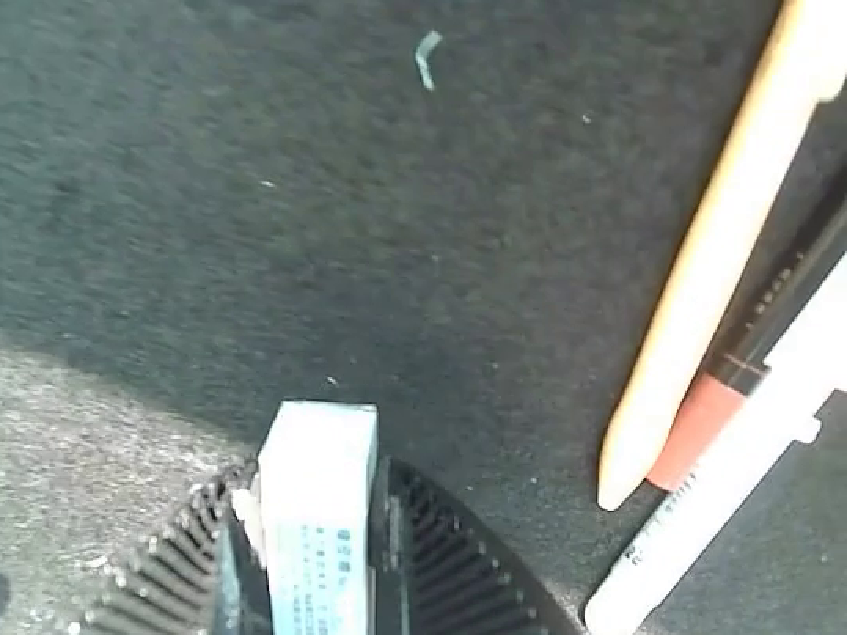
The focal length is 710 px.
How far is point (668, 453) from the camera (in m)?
0.151
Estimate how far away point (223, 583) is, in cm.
10.7
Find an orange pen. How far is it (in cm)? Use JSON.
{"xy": [714, 267], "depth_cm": 13.2}
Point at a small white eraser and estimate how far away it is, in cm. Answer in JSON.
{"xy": [319, 598], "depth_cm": 12.4}
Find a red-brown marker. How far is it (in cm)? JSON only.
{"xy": [703, 437], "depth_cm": 14.9}
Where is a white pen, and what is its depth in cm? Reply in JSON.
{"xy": [733, 502], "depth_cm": 15.5}
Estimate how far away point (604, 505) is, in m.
0.156
